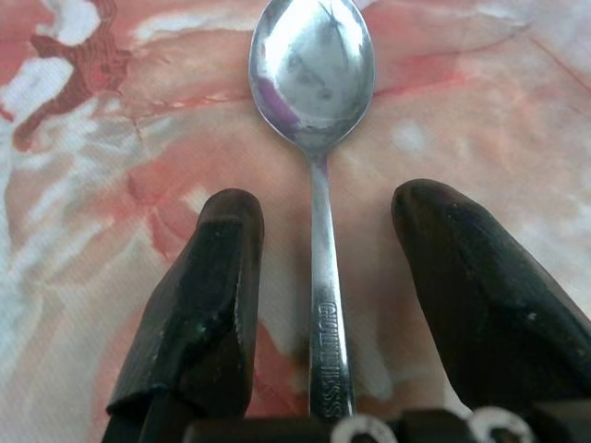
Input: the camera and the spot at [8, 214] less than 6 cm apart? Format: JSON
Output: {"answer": false}
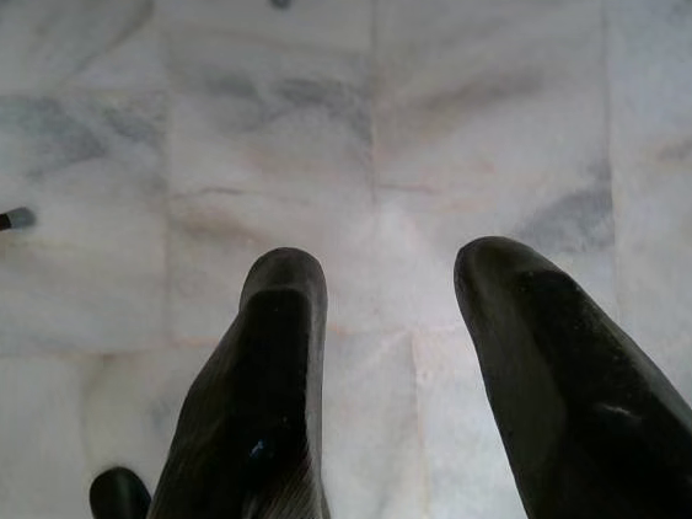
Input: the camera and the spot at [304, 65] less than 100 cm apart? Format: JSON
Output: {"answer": true}
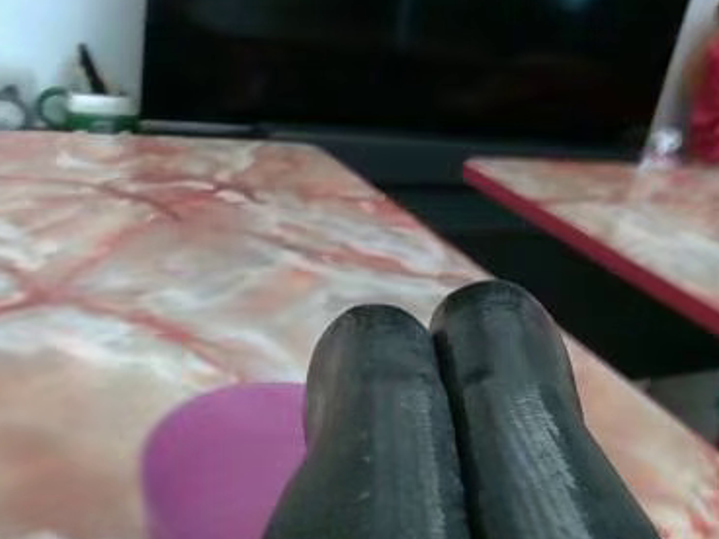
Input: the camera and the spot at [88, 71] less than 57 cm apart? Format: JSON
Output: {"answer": false}
